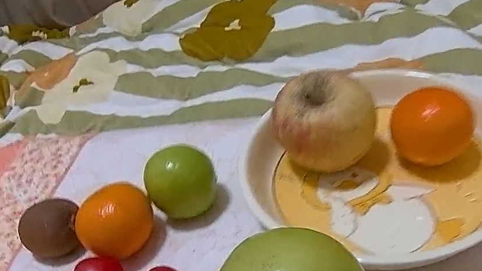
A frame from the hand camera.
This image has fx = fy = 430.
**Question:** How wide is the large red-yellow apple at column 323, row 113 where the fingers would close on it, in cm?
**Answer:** 6.9 centimetres

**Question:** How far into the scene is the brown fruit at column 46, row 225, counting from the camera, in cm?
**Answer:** 29.0 centimetres

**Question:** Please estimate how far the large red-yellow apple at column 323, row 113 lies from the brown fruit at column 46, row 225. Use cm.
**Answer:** 21.8 centimetres

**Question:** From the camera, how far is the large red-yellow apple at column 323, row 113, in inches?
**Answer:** 10.7 inches

